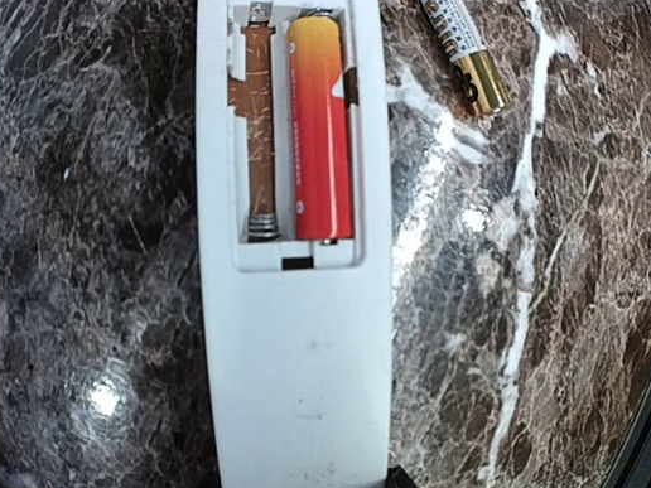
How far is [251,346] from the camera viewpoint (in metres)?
0.075

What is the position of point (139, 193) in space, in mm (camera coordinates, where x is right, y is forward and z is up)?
(-41, 89, 11)

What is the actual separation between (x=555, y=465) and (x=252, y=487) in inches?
4.17

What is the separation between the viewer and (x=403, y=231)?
103 mm

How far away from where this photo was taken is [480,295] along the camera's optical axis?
0.356 ft

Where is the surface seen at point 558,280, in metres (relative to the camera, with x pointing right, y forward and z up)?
(0.069, 0.115, -0.010)

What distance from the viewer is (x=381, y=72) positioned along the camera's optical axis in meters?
0.077

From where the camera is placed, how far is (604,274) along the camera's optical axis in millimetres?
120

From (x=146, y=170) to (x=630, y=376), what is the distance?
16.8 centimetres

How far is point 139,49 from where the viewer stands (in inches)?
3.44

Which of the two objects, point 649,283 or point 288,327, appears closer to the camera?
point 288,327

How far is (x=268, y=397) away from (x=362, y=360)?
19 mm

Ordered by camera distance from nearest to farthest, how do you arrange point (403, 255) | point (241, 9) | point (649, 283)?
point (241, 9) → point (403, 255) → point (649, 283)

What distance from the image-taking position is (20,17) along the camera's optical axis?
79 millimetres

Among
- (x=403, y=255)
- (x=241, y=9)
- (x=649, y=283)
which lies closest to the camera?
(x=241, y=9)

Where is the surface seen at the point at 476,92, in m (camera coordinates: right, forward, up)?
(0.038, 0.099, 0.038)

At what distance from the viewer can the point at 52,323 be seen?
8.4 centimetres

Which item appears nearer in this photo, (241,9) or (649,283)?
(241,9)

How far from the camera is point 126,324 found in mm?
89

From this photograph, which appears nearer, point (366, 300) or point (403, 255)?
point (366, 300)

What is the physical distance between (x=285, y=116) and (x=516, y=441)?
11.3 cm

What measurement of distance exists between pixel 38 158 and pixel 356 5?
0.077 m

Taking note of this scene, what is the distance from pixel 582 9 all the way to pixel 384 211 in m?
0.116
